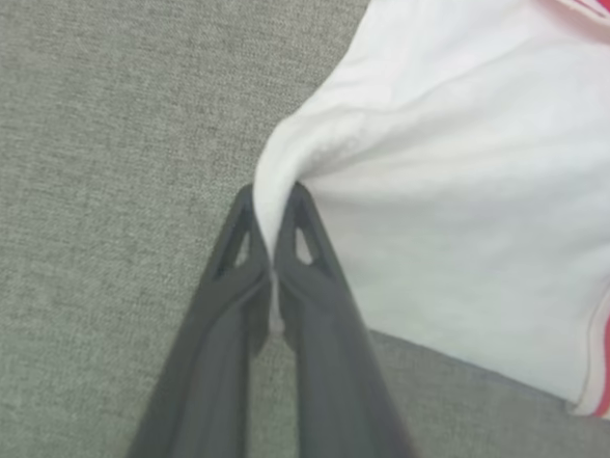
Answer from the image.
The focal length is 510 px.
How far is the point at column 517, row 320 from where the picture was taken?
145 mm
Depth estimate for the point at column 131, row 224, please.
149 mm
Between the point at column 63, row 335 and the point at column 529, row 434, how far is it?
132 mm
